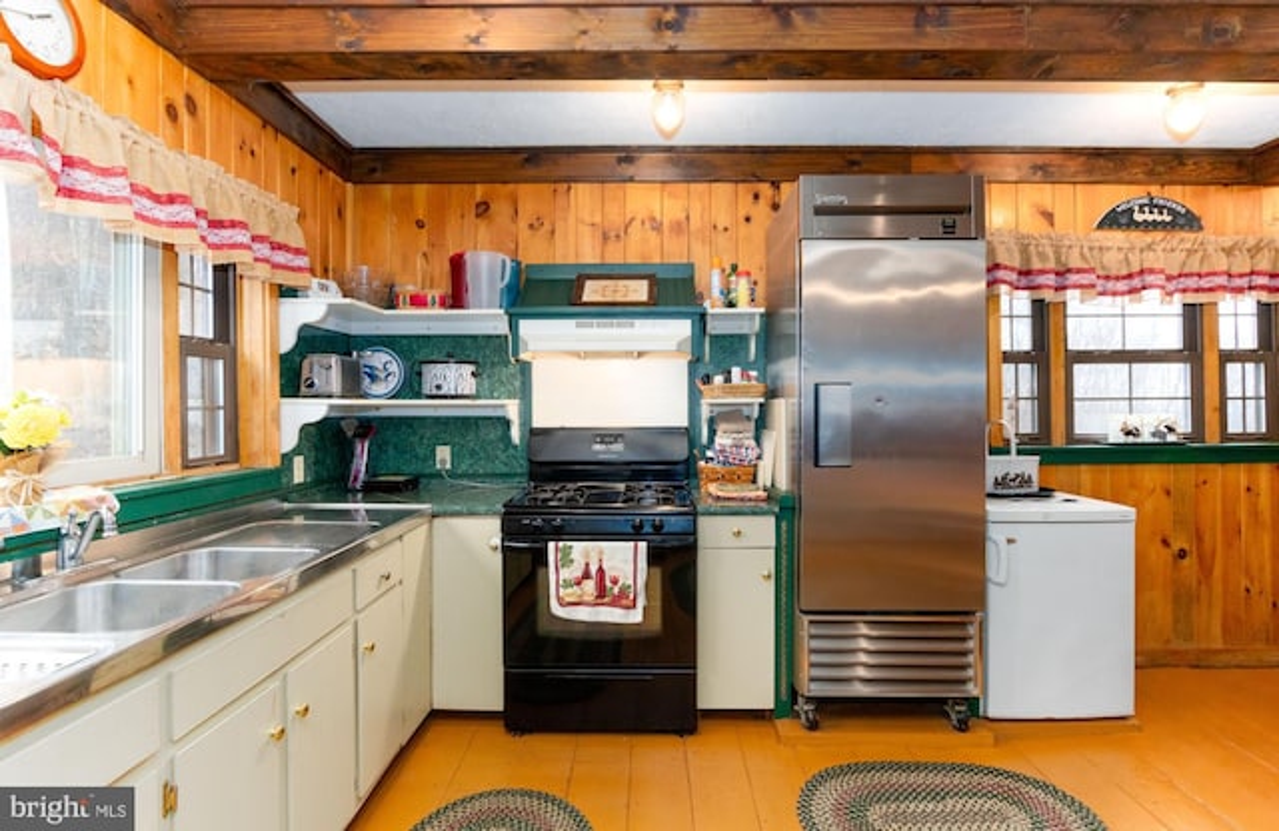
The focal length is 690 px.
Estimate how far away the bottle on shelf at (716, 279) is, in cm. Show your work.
Edge pixels: (718, 257), (716, 308)
Actual size ≈ 22.6 cm
Size in the image = √((718 − 716)² + (308 − 257)²) = 51 px
Depth = focal length × actual size ÷ size in the image = 690 × 22.6 ÷ 51 = 305.8 cm
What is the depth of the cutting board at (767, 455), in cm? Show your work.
Edge pixels: (768, 428), (763, 488)
Actual size ≈ 26.6 cm
Size in the image = √((768 − 763)² + (488 − 428)²) = 60 px
Depth = focal length × actual size ÷ size in the image = 690 × 26.6 ÷ 60 = 305.9 cm
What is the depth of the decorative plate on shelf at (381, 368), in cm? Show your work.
Edge pixels: (381, 346), (381, 398)
Actual size ≈ 24.8 cm
Size in the image = 398 − 346 = 52 px
Depth = focal length × actual size ÷ size in the image = 690 × 24.8 ÷ 52 = 329.1 cm
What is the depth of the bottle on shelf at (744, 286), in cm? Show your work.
Edge pixels: (745, 269), (745, 308)
Actual size ≈ 17.2 cm
Size in the image = 308 − 269 = 39 px
Depth = focal length × actual size ÷ size in the image = 690 × 17.2 ÷ 39 = 304.3 cm
